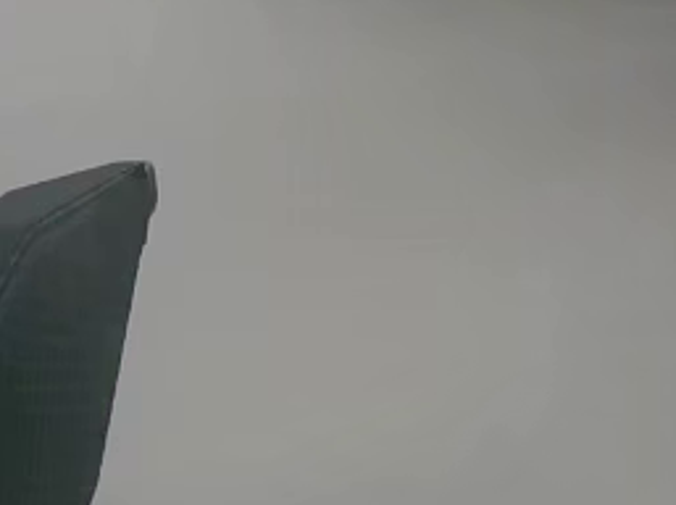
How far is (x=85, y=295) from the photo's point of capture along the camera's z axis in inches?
3.37

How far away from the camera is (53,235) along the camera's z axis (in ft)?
0.26

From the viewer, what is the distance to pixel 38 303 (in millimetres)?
76

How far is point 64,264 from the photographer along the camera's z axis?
0.266 ft

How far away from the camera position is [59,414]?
0.08 m

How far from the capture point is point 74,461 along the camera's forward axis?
0.275 ft

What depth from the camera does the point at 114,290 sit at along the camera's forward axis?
0.09 m

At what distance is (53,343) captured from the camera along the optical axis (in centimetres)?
7.9

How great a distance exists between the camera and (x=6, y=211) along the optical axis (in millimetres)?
82
